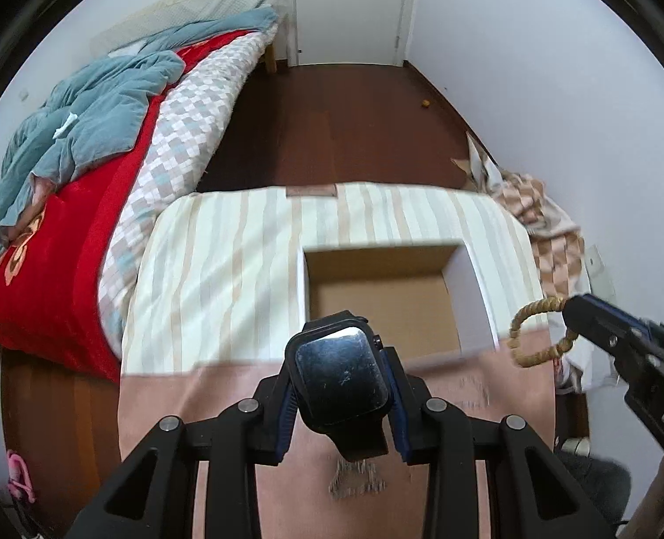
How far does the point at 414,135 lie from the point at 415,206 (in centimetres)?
107.3

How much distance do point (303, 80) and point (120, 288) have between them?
6.031ft

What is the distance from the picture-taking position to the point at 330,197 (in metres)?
0.38

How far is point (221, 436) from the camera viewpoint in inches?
2.38

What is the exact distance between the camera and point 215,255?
1.091 feet

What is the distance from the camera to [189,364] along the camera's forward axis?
26.8 centimetres

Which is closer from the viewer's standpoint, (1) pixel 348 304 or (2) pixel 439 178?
(1) pixel 348 304

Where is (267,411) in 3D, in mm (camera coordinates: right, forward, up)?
(-21, 76, -45)

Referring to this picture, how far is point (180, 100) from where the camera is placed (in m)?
0.52

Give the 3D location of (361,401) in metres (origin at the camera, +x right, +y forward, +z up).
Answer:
(0.010, 0.082, -0.044)

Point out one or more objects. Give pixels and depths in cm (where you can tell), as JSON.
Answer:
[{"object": "black smartwatch", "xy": [340, 376], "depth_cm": 8.6}, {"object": "bracelet", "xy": [535, 337]}, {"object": "open cardboard box", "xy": [475, 288], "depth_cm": 24.9}, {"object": "striped cloth", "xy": [233, 258], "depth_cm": 33.0}]

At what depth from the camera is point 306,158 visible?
1102 mm

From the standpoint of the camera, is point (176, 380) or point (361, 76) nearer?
point (176, 380)

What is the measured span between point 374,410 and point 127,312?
372mm

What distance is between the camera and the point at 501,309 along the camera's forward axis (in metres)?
0.30

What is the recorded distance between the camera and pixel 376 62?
5.690ft

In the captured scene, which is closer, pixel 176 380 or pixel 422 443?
pixel 422 443

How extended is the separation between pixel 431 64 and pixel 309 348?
205.4 centimetres
